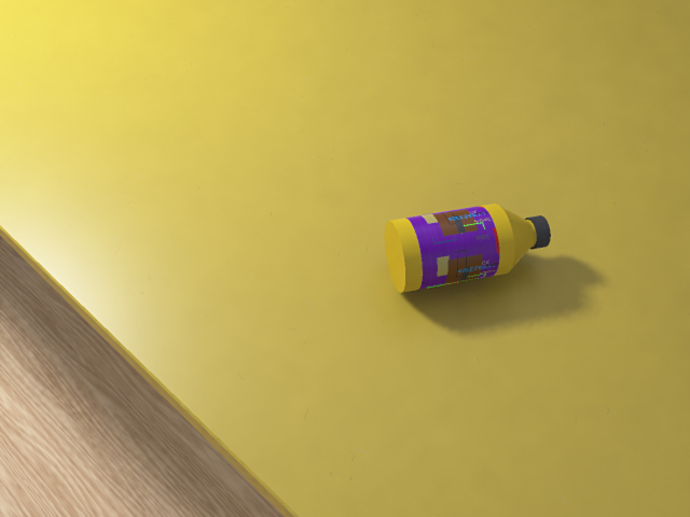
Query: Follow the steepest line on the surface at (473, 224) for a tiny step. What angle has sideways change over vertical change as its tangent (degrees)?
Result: 81 deg
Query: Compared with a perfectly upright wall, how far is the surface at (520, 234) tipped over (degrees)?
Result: 41 deg
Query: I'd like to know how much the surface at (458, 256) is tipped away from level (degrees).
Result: 56 deg
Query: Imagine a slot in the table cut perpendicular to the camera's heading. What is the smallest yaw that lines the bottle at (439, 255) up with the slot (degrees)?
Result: 13 deg
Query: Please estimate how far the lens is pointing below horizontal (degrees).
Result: 50 deg
